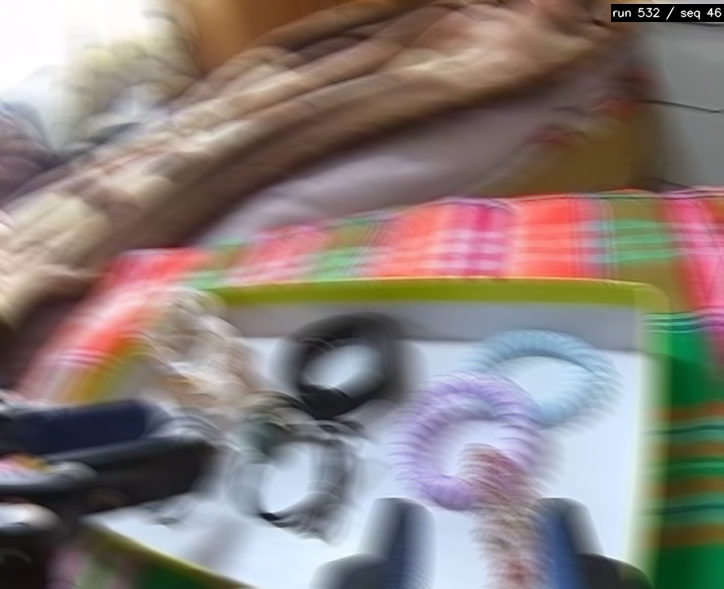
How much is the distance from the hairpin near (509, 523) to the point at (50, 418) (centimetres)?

That's roughly 16.7 centimetres.

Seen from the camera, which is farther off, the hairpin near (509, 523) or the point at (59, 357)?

The point at (59, 357) is further away.

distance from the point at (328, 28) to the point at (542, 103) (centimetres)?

The distance is about 89.0 centimetres.

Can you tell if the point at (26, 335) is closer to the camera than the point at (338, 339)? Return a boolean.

False

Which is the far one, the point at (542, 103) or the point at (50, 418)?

The point at (542, 103), I'd say.

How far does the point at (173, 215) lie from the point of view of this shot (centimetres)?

59.8 centimetres or so.

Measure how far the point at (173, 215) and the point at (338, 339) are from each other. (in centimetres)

Looks like 39.8 centimetres.

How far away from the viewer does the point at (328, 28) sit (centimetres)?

It's about 136.3 centimetres away.

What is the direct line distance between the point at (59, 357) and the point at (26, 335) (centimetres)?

I'd say 18.3 centimetres.

